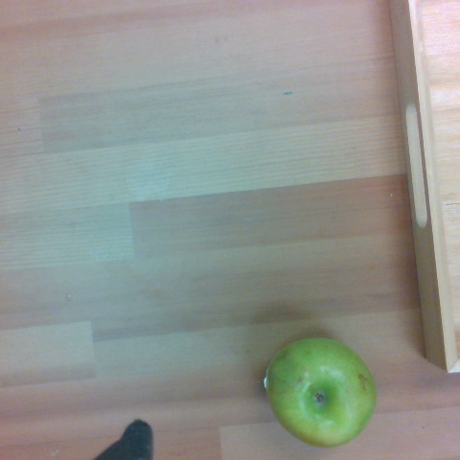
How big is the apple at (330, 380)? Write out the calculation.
Physical span: about 6.4 cm
Endpoints: (284, 427), (357, 354)
Apparent span = sqrt((357 - 284)^2 + (427 - 354)^2) = 103 px
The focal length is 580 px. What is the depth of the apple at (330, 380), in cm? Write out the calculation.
Distance = focal length * physical span / apparent span = 580 * 6.4 / 103 = 36.0 cm
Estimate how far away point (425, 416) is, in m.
0.40
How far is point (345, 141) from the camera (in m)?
0.41
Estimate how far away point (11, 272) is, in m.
0.41
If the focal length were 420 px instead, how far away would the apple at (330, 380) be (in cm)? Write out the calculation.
Distance = focal length * physical span / apparent span = 420 * 6.4 / 103 = 26.1 cm
